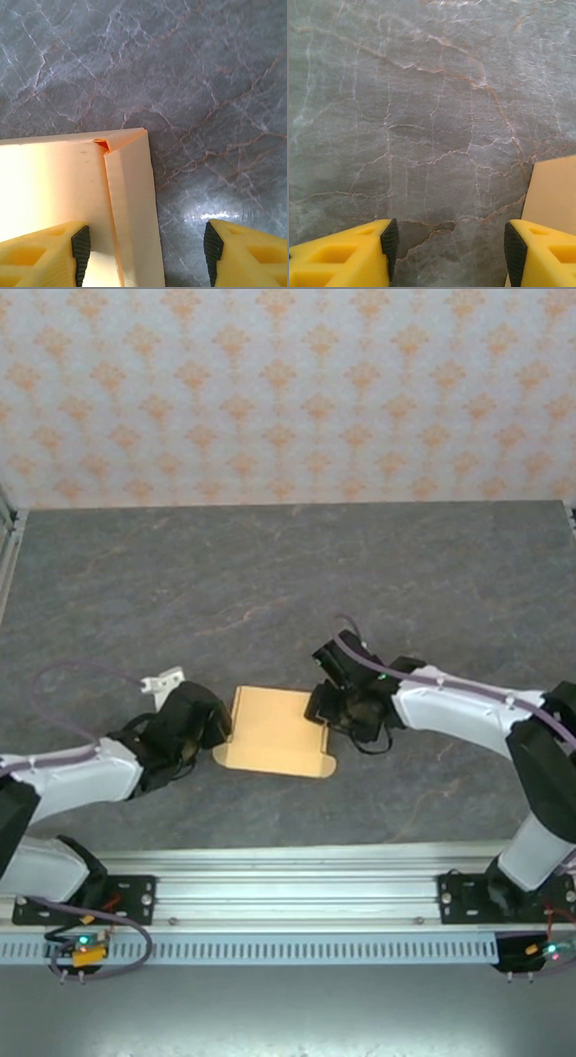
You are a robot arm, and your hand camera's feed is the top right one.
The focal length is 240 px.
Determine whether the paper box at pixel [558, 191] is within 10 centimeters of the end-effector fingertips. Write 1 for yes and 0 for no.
1
